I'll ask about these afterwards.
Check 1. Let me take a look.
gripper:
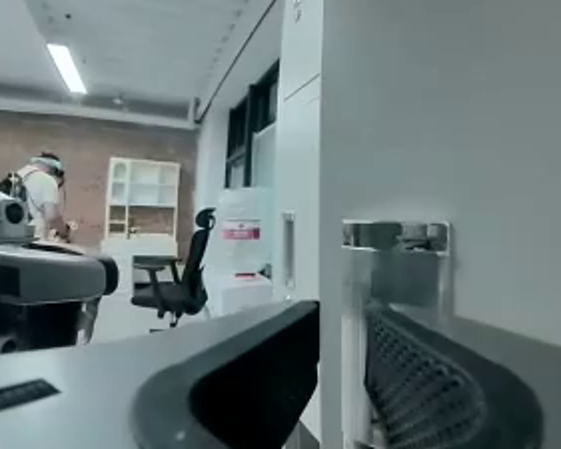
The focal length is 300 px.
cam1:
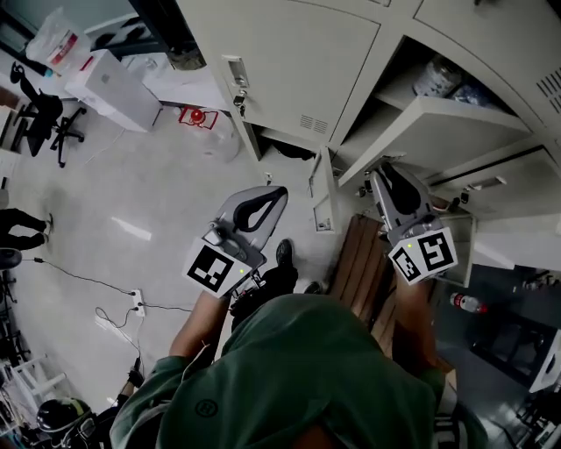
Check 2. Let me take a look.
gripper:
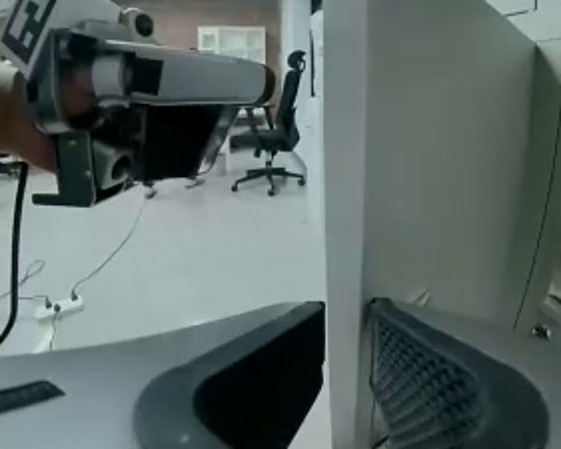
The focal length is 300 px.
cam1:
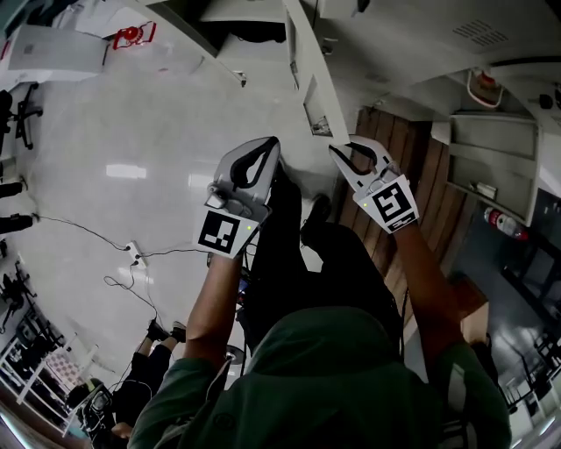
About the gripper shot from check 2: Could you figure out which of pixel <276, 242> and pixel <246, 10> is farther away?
Pixel <246, 10>
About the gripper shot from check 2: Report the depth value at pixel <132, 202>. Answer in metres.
2.61 m
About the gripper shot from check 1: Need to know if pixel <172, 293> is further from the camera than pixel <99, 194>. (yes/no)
No
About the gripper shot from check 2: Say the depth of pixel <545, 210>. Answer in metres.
0.22 m
